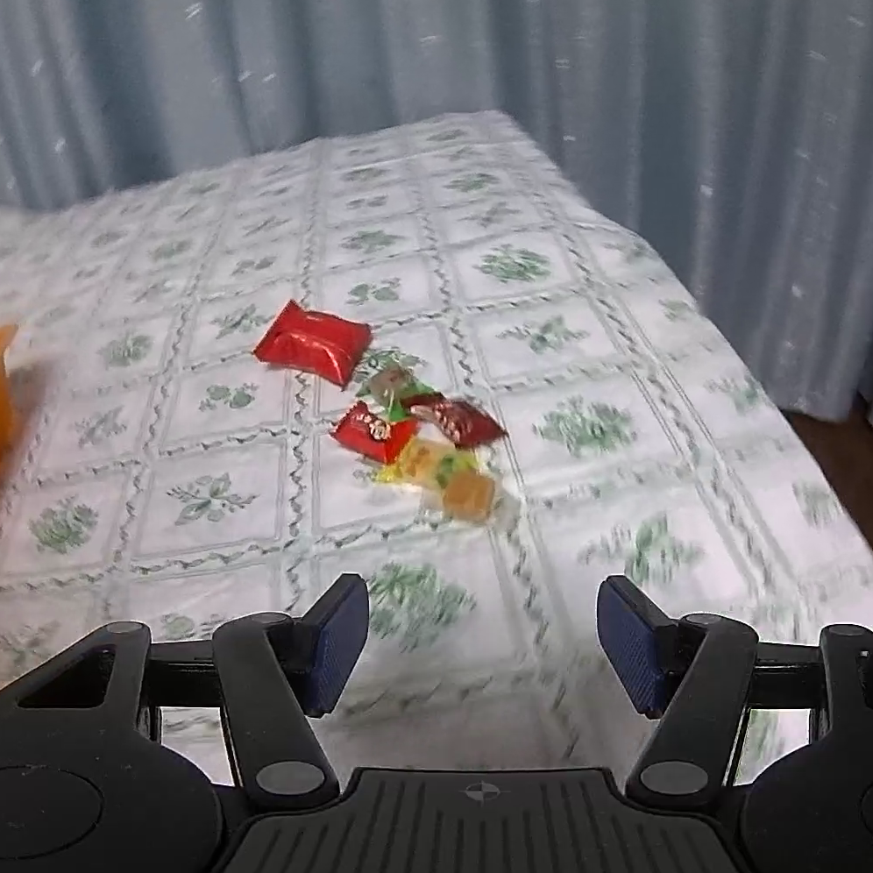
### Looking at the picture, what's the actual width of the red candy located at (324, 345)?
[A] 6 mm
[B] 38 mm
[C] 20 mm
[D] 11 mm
B

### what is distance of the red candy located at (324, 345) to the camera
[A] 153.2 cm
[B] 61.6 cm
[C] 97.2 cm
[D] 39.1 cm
D

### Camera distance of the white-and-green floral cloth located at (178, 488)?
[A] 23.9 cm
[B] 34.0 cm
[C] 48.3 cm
B

